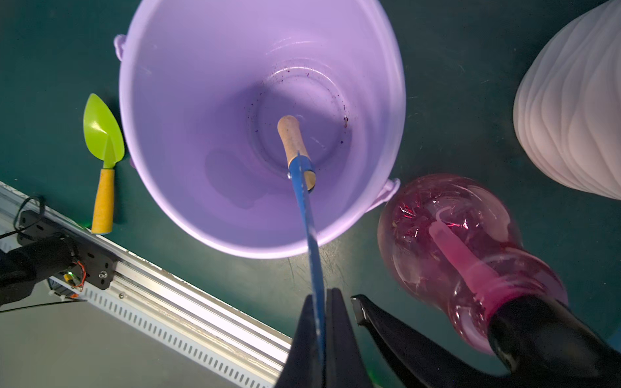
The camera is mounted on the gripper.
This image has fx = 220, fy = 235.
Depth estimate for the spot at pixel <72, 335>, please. 48.0 centimeters
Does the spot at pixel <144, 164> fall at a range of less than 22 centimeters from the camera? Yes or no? yes
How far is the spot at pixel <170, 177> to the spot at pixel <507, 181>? 40.9 centimeters
